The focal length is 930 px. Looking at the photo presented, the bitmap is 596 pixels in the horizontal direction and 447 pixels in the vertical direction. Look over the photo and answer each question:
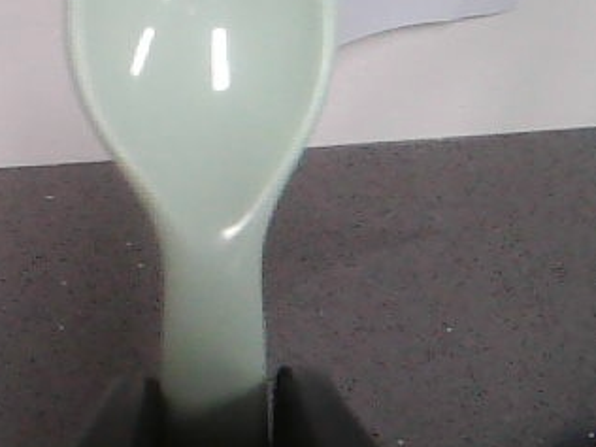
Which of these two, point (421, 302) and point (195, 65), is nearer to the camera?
point (195, 65)

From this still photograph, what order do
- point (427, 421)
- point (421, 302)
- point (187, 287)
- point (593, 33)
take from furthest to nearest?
1. point (593, 33)
2. point (421, 302)
3. point (427, 421)
4. point (187, 287)

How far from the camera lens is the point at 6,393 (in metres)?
0.538

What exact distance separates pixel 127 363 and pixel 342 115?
0.262m

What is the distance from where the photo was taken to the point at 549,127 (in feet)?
2.486

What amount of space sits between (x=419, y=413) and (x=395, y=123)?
251 millimetres

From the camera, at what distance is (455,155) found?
0.726 m

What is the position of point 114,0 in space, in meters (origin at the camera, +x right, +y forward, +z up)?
(-0.025, 0.122, 0.030)

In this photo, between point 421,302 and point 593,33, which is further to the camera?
point 593,33

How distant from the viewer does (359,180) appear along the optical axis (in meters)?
0.698

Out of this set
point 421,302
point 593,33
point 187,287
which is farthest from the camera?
point 593,33

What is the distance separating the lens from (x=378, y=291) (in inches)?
24.60

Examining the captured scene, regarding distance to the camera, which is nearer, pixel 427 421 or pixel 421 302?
pixel 427 421

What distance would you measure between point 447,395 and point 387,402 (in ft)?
0.122

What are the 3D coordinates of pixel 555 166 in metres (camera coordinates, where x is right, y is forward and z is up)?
(0.193, 0.728, 0.043)

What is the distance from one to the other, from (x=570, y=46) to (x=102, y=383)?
1.364ft

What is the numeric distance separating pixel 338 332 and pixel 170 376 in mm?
489

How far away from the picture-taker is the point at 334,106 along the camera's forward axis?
0.700m

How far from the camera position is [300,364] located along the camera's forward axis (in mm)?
576

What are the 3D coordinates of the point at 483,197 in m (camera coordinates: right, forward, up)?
(0.135, 0.699, 0.019)

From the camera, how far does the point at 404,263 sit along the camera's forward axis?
2.117 ft

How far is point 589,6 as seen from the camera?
0.682m

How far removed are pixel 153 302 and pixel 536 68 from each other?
33.8 cm
